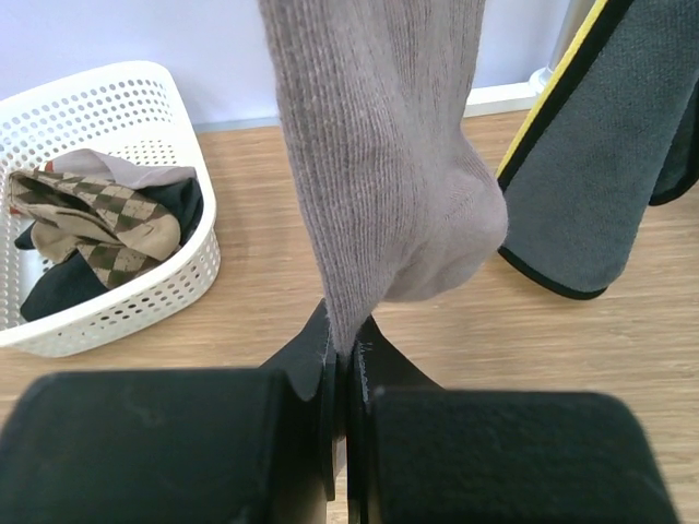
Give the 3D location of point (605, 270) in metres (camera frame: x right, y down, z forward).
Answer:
(0.189, 0.006, 0.315)

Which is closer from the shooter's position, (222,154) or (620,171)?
(620,171)

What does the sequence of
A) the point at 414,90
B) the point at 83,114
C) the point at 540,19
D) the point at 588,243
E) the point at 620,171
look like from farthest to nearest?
the point at 83,114 > the point at 540,19 > the point at 588,243 > the point at 620,171 > the point at 414,90

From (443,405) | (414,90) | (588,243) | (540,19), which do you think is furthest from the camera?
(540,19)

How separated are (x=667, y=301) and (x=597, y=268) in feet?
0.346

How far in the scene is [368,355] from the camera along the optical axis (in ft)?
0.310

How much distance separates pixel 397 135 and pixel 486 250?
0.086 m

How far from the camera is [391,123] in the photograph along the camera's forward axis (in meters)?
0.085

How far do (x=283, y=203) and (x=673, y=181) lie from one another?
349mm

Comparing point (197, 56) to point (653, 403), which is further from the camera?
point (197, 56)

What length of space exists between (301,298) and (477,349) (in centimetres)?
16.3

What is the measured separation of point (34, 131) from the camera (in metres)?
0.519

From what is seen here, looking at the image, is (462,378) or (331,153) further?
(462,378)

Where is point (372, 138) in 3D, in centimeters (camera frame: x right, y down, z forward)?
(0.4, -2.4, 8.1)

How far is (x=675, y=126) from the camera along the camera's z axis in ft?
0.761

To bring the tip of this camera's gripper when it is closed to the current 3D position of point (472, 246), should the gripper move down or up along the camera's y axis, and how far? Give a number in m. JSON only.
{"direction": "up", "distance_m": 0.023}

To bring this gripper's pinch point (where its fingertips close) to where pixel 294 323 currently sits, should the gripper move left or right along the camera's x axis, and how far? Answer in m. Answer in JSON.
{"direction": "left", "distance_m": 0.049}

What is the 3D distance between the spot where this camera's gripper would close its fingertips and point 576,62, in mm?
189

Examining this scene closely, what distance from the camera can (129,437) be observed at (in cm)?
3.1

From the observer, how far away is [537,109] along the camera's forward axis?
26.0cm

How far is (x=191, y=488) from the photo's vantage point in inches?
1.14

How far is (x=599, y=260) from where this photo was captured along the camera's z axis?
0.309m

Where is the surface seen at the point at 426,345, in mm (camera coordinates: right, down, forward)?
(64, 71, 363)

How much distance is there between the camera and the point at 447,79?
0.357 feet

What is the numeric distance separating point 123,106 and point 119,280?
0.933ft

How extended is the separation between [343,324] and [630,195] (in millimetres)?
250

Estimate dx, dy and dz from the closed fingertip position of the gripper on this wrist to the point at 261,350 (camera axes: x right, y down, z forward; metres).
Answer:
(-0.076, 0.061, 0.227)
